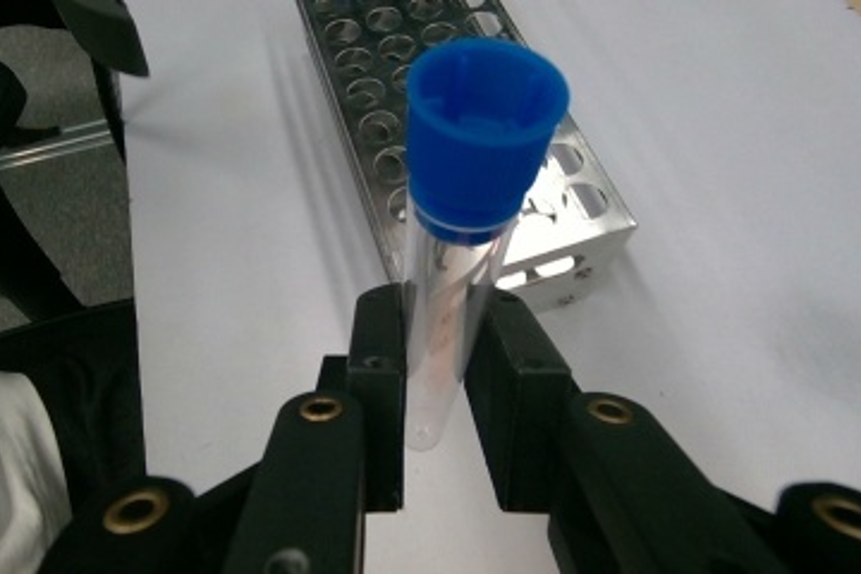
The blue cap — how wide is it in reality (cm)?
1.4cm.
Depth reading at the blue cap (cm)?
5.7cm.
